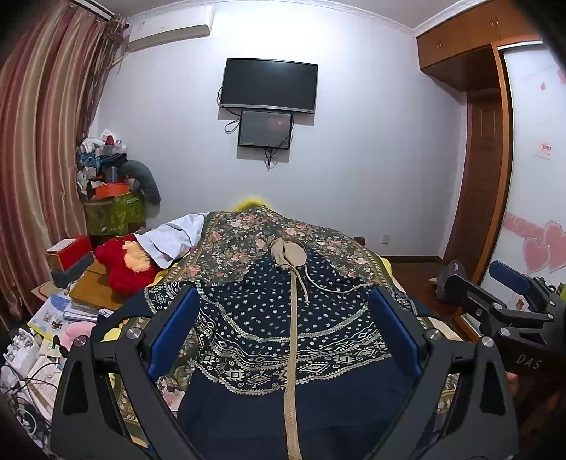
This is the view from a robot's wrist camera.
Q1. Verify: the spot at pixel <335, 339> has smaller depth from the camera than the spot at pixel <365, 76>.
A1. Yes

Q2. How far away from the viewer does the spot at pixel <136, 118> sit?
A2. 1.46 m

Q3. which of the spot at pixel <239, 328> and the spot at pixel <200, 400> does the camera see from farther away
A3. The spot at pixel <239, 328>

